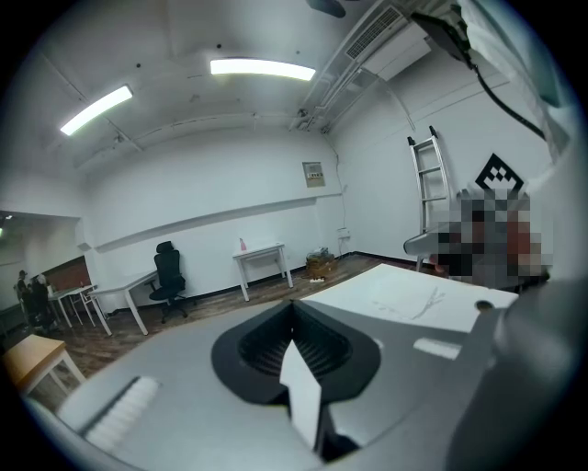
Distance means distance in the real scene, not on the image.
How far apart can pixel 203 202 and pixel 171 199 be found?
0.52 meters

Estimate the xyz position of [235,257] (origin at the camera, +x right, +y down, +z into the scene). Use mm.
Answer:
(-684, 285, 1656)

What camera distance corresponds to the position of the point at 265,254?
186.7cm

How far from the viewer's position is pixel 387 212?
1.79m

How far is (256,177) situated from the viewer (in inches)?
80.88

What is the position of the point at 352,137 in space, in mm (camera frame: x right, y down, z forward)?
(1051, -1645, 1960)

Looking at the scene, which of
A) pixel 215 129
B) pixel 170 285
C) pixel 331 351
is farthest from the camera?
pixel 215 129

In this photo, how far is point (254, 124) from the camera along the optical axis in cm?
178.4

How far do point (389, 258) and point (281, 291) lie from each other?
1741mm

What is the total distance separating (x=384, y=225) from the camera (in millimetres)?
1888

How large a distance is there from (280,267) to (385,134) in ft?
8.51

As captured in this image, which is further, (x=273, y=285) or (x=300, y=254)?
(x=300, y=254)

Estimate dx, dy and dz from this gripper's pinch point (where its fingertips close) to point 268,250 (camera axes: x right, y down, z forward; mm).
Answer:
(-296, 163, 1707)

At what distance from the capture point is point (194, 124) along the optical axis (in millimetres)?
1492

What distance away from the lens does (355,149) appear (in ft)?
6.56

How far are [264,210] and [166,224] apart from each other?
155.5 centimetres

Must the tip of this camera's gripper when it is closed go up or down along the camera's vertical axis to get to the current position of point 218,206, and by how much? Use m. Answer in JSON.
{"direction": "up", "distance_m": 0.467}

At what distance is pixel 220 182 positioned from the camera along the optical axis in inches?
74.39

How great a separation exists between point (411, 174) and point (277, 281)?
2451 millimetres

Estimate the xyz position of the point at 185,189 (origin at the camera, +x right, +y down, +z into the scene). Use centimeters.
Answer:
(-156.0, -66.0, 172.0)

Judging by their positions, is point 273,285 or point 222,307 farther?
point 273,285

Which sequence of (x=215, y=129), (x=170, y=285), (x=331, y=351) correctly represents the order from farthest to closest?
(x=215, y=129)
(x=170, y=285)
(x=331, y=351)

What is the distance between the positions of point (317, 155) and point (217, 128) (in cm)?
179.6

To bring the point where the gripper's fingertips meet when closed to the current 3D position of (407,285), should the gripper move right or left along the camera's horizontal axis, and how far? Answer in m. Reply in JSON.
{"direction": "right", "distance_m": 0.389}

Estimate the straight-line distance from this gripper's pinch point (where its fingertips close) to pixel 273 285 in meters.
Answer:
2.11

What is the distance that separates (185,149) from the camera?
1.66m
